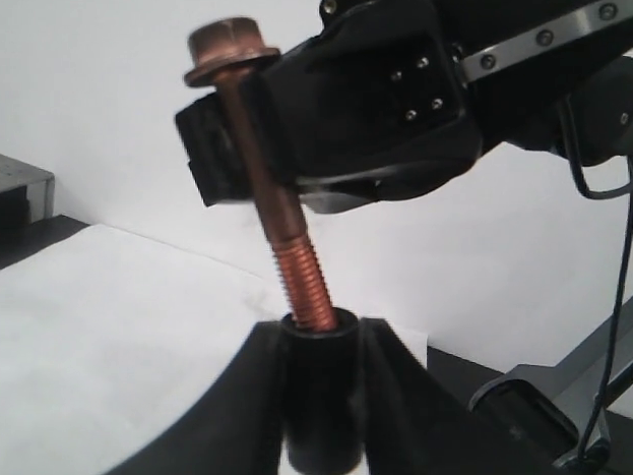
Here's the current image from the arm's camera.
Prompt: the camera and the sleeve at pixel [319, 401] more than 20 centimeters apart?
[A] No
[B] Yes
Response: A

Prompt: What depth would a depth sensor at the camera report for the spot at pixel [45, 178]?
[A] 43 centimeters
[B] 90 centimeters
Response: B

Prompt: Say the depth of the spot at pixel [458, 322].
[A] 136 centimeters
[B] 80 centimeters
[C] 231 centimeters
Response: B

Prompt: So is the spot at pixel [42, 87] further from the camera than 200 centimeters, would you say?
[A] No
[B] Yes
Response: A

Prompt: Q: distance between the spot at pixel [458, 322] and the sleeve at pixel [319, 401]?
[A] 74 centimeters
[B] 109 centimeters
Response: A

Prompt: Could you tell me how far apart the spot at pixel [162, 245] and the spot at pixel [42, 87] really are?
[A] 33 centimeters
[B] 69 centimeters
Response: A

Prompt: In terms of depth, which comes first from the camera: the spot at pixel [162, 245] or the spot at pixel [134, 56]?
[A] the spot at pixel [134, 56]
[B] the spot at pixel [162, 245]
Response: A

